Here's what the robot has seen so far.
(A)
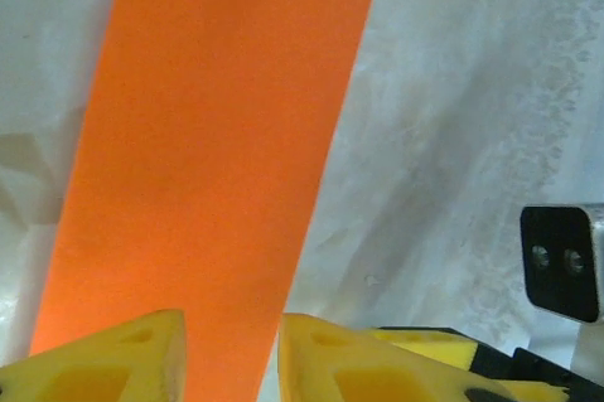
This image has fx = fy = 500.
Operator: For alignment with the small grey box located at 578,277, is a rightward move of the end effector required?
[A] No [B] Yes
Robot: B
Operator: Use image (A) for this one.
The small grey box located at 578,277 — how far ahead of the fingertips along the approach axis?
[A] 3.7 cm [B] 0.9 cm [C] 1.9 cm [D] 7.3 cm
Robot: D
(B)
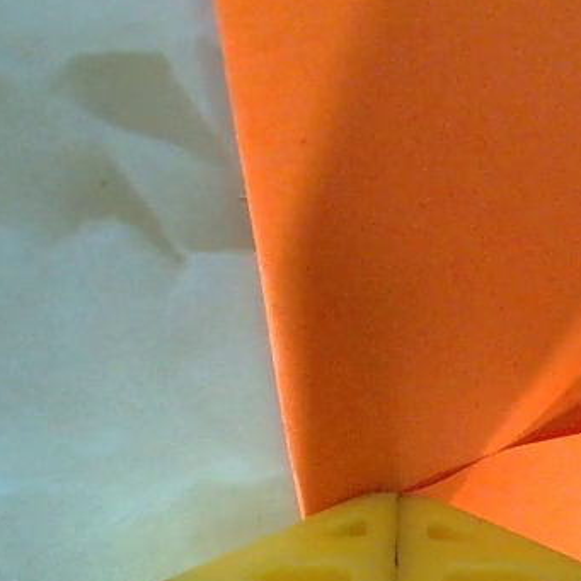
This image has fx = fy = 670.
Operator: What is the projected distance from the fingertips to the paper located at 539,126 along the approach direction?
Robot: 1.6 cm
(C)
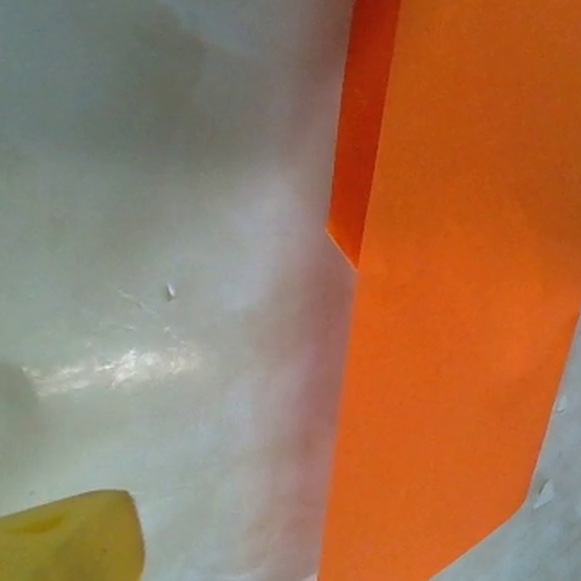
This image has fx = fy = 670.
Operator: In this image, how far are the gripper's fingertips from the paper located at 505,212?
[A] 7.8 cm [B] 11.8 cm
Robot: A
